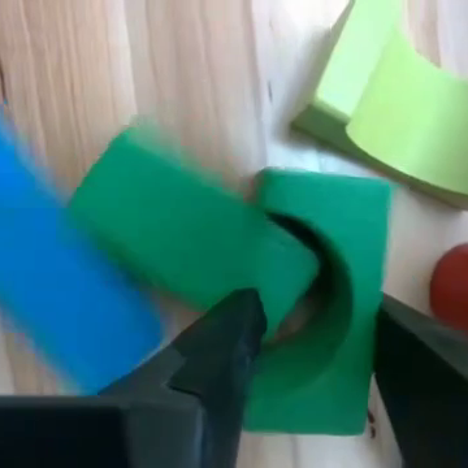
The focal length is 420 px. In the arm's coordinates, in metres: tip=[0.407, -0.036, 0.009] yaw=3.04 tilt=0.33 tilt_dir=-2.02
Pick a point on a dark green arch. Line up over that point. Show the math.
Dark green arch: at (332, 302)
Going straight down, the gripper lands at: (311, 308)
Offset right in the image ≈ 0.005 m
Offset up in the image ≈ 0.002 m
Image right, in the arm's axes = (cos(yaw), sin(yaw)) = (cos(3.04), sin(3.04)) = (-0.995, 0.101)
Image up, in the arm's axes = (-sin(yaw), cos(yaw)) = (-0.101, -0.995)
Move = offset right × image right + offset up × image up = 0.005 × (-0.995, 0.101) + 0.002 × (-0.101, -0.995) = (-0.005, -0.001) m
New position = tip + move = (0.407, -0.036) + (-0.005, -0.001) = (0.402, -0.037) m
Distance to move = √((-0.005)² + (-0.001)²) = 0.005 m
Lined up before moving (within 0.02 m)? 0.005 < 0.02, so yes
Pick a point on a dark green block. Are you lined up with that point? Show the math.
Dark green block: at (189, 251)
Going straight down, the gripper lands at: (311, 308)
Offset right in the image ≈ -0.031 m
Offset up in the image ≈ 0.016 m
Image right, in the arm's axes = (cos(yaw), sin(yaw)) = (cos(3.04), sin(3.04)) = (-0.995, 0.101)
Image up, in the arm's axes = (-sin(yaw), cos(yaw)) = (-0.101, -0.995)
Move = offset right × image right + offset up × image up = -0.031 × (-0.995, 0.101) + 0.016 × (-0.101, -0.995) = (0.029, -0.019) m
New position = tip + move = (0.407, -0.036) + (0.029, -0.019) = (0.436, -0.055) m
Distance to move = √(0.029² + (-0.019)²) = 0.035 m
Lined up (within 0.02 m)? 0.035 ≥ 0.02, so no
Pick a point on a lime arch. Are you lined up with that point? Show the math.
Lime arch: at (433, 120)
Going straight down, the gripper lands at: (311, 308)
Offset right in the image ≈ 0.030 m
Offset up in the image ≈ 0.048 m
Image right, in the arm's axes = (cos(yaw), sin(yaw)) = (cos(3.04), sin(3.04)) = (-0.995, 0.101)
Image up, in the arm's axes = (-sin(yaw), cos(yaw)) = (-0.101, -0.995)
Move = offset right × image right + offset up × image up = 0.030 × (-0.995, 0.101) + 0.048 × (-0.101, -0.995) = (-0.035, -0.045) m
New position = tip + move = (0.407, -0.036) + (-0.035, -0.045) = (0.372, -0.081) m
Distance to move = √((-0.035)² + (-0.045)²) = 0.057 m
Lined up (within 0.02 m)? 0.057 ≥ 0.02, so no
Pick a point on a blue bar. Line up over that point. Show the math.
Blue bar: at (9, 234)
Going straight down, the gripper lands at: (311, 308)
Offset right in the image ≈ -0.071 m
Offset up in the image ≈ 0.020 m
Image right, in the arm's axes = (cos(yaw), sin(yaw)) = (cos(3.04), sin(3.04)) = (-0.995, 0.101)
Image up, in the arm's axes = (-sin(yaw), cos(yaw)) = (-0.101, -0.995)
Move = offset right × image right + offset up × image up = -0.071 × (-0.995, 0.101) + 0.020 × (-0.101, -0.995) = (0.069, -0.027) m
New position = tip + move = (0.407, -0.036) + (0.069, -0.027) = (0.476, -0.063) m
Distance to move = √(0.069² + (-0.027)²) = 0.074 m
Lined up before moving (within 0.02 m)? 0.074 ≥ 0.02, so no
